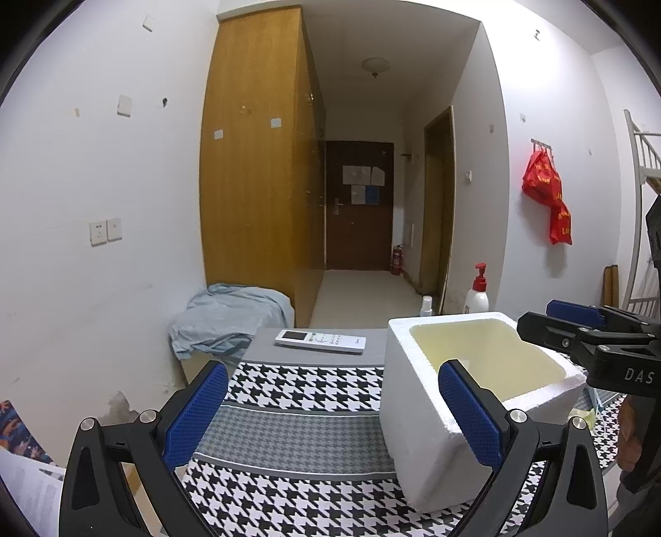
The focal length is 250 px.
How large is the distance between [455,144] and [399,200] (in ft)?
6.31

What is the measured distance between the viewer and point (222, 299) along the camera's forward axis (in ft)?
4.48

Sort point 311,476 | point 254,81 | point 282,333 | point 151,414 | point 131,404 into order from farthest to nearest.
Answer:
point 254,81 > point 131,404 > point 282,333 > point 311,476 > point 151,414

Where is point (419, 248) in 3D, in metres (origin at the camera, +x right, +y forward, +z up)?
(1.055, 2.945, 0.473)

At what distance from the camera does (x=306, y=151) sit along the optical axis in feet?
5.70

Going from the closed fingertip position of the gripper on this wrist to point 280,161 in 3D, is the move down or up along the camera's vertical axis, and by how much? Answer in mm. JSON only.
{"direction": "up", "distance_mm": 730}

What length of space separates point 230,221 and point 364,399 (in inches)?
52.10

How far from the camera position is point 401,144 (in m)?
3.39

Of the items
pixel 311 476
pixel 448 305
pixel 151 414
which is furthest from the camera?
pixel 448 305

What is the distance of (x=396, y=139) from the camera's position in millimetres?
3361

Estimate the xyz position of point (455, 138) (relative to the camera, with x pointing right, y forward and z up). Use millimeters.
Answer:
(1064, 1742, 1294)

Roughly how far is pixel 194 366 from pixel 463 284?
1.93 m

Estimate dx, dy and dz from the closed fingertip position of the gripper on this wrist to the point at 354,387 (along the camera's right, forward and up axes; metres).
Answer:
(0.038, 0.278, -0.135)

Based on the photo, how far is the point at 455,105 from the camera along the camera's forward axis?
1590 mm

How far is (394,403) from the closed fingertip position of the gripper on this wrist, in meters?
0.17

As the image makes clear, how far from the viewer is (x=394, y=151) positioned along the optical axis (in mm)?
3431

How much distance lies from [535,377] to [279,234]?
136.5cm

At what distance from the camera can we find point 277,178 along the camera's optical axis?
129.7 centimetres

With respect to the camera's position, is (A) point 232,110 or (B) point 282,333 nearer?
(B) point 282,333

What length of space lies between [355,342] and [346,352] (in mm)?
30

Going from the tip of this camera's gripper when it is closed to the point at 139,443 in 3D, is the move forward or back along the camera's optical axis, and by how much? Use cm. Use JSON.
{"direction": "back", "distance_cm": 8.2}

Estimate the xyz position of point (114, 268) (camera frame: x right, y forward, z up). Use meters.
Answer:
(-0.841, 0.712, 0.074)

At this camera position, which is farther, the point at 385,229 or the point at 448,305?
the point at 385,229

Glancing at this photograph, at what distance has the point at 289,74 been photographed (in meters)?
1.08

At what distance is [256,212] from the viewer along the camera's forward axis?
4.466ft

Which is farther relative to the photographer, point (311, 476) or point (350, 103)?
point (350, 103)

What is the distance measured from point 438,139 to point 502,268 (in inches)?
71.83
